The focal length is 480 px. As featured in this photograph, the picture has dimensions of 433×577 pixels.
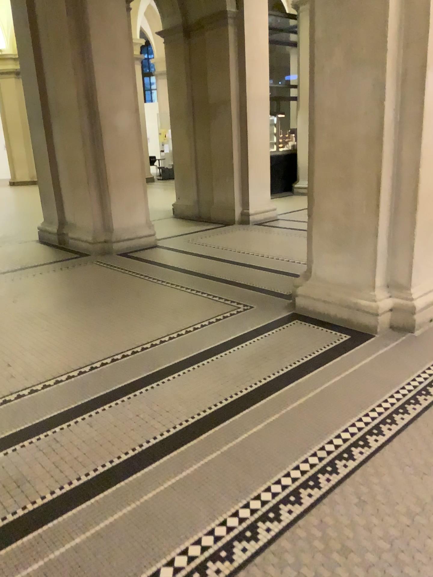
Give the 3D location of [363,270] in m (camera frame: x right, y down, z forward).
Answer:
(1.07, -0.08, 3.47)

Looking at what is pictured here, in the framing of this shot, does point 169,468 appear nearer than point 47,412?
Yes

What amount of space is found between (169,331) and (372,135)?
1985 mm

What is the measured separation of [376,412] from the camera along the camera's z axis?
2.44 m

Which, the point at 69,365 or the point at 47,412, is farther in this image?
the point at 69,365

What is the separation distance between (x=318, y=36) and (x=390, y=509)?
116 inches

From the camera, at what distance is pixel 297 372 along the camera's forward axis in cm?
290

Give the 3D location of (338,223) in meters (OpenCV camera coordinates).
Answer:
(0.91, -0.44, 3.53)

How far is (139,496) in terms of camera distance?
1947 millimetres

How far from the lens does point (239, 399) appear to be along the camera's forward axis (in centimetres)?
261

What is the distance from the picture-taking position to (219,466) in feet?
6.87

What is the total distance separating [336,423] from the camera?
7.72 ft

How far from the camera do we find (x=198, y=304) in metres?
4.14

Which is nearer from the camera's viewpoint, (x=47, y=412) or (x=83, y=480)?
(x=83, y=480)

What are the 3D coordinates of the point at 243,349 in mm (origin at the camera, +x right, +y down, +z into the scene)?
(191, 459, 3260)

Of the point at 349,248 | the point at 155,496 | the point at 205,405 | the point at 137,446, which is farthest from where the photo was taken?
the point at 349,248

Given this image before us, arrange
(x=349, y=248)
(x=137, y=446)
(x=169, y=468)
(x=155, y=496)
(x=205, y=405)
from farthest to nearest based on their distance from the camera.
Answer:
1. (x=349, y=248)
2. (x=205, y=405)
3. (x=137, y=446)
4. (x=169, y=468)
5. (x=155, y=496)

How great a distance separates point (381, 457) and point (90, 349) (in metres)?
2.07

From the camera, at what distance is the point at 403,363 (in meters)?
2.94

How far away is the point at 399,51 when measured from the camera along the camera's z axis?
9.91 feet

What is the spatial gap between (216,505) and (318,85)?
2.79 m

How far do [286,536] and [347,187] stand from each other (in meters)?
2.42

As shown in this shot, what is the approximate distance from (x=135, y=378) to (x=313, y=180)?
6.36ft
